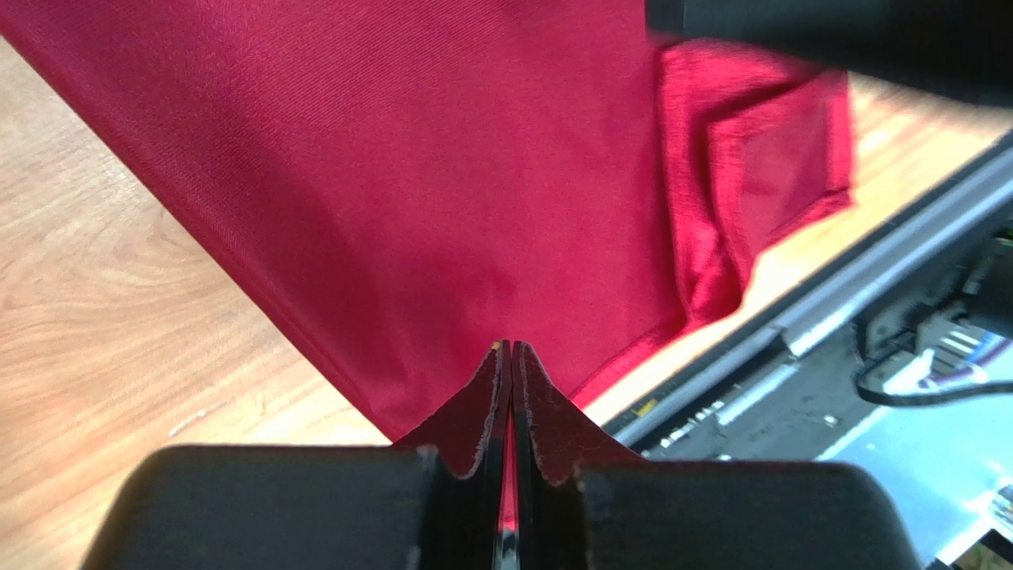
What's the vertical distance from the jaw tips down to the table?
I'd estimate 39 mm.
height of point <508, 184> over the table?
Its height is 0 mm.
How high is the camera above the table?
The camera is at 154 mm.
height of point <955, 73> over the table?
It's 102 mm up.
